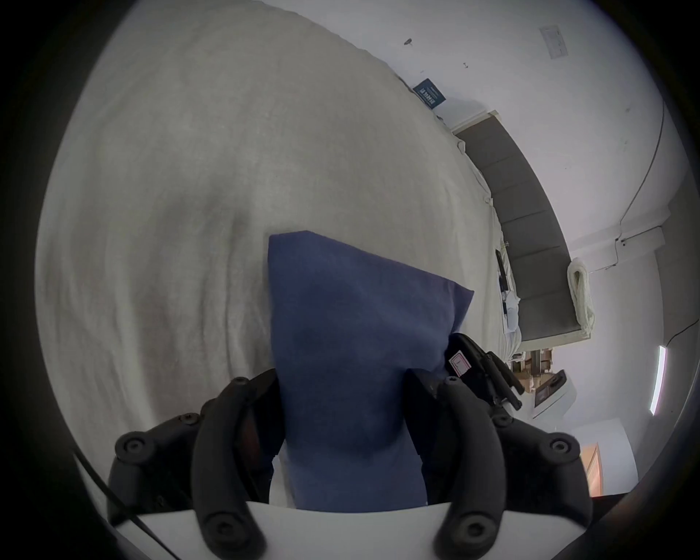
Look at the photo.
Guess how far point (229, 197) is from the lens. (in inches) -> Around 3.9 in.
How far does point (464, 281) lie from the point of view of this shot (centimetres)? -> Around 31.8 cm.
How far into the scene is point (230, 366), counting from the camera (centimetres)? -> Around 8.4 cm.
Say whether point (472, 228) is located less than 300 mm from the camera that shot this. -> No.
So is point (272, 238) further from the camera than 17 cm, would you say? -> No.
